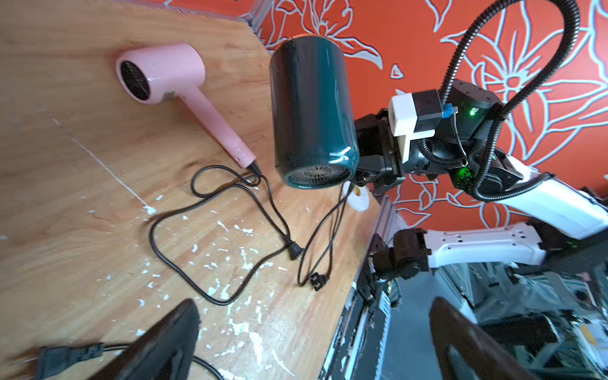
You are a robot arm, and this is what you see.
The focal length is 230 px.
### How far does the camera sit from point (211, 206), in m? Return JSON.
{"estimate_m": 0.380}

### Which would the camera see as farther away: the pink dryer at (165, 73) or the green hair dryer at (310, 111)? Return JSON.
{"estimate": "pink dryer"}

### Give me the depth of point (478, 233). Report lengths in m. Return JSON.
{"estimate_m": 0.461}

### Out of point (407, 122) and point (260, 232), which one is the farther away? Return JSON.
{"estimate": "point (260, 232)"}

